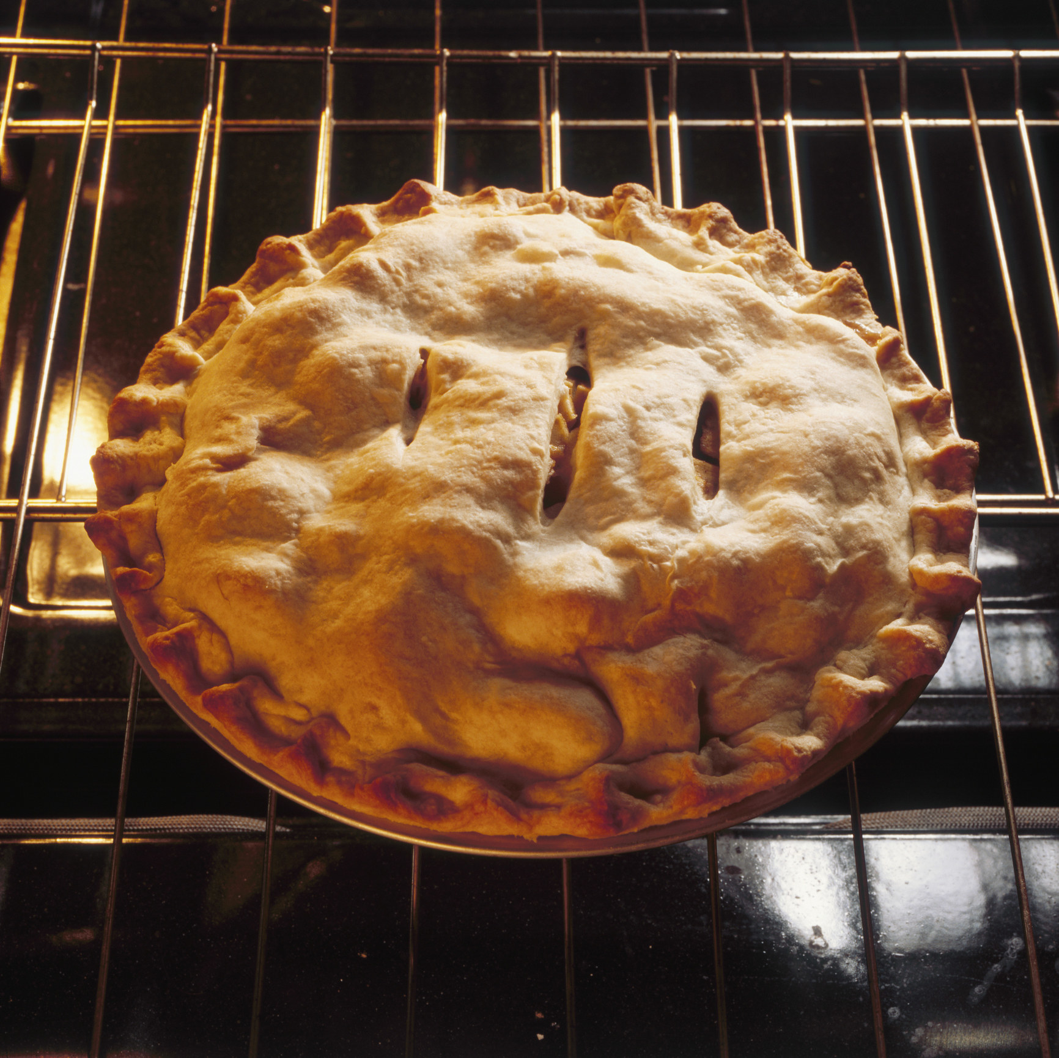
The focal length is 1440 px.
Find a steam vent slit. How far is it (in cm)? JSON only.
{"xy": [565, 437], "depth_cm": 42.1}
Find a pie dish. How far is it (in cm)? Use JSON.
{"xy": [538, 511], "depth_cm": 40.2}
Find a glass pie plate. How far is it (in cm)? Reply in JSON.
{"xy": [545, 844], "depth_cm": 37.6}
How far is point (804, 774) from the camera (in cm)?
38.4
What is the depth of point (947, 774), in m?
0.536
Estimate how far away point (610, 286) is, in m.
0.445
